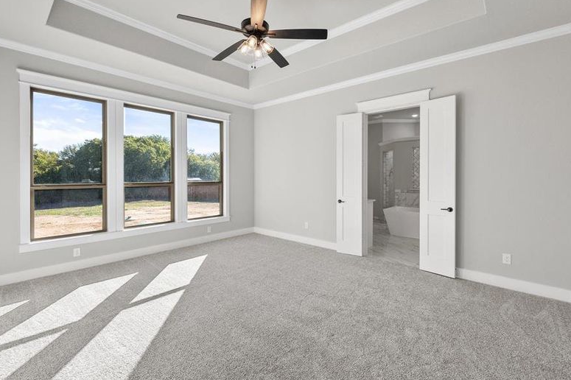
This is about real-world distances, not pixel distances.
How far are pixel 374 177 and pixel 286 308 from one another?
6367 millimetres

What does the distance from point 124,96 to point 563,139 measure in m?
5.54

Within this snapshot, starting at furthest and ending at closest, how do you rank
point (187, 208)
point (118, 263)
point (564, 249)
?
1. point (187, 208)
2. point (118, 263)
3. point (564, 249)

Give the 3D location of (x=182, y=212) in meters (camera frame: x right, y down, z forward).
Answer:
(-1.82, 0.39, 5.03)

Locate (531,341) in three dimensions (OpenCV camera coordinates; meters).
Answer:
(1.91, 1.17, 2.18)

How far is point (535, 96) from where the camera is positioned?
9.75 ft

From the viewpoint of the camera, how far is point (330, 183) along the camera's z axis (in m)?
4.95

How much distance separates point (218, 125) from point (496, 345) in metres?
5.24

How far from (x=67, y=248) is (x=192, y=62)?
10.1 feet

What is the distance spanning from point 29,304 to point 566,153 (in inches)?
222

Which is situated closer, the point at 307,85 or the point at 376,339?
the point at 376,339

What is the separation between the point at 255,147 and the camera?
6.19 meters

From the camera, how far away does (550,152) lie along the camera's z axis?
114 inches

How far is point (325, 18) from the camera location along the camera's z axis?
3330 mm

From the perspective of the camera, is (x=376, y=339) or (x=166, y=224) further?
(x=166, y=224)

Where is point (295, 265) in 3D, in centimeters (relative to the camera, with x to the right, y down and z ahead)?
(14, 108, 408)

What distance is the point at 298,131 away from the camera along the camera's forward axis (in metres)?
5.34

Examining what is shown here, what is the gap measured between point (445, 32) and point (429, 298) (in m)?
2.83

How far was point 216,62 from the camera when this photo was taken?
4399mm

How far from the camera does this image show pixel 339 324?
2486 mm

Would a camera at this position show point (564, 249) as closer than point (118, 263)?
Yes

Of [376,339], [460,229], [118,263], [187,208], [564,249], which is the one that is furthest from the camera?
[187,208]

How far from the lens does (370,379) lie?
5.99 feet
